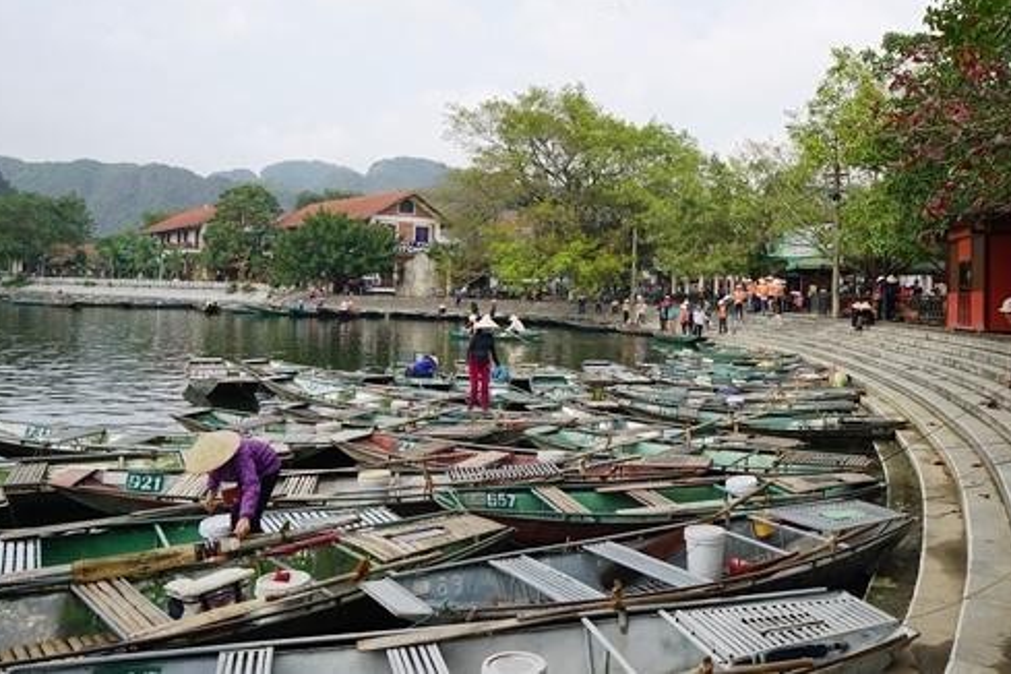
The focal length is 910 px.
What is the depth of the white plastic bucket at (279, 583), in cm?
622.7
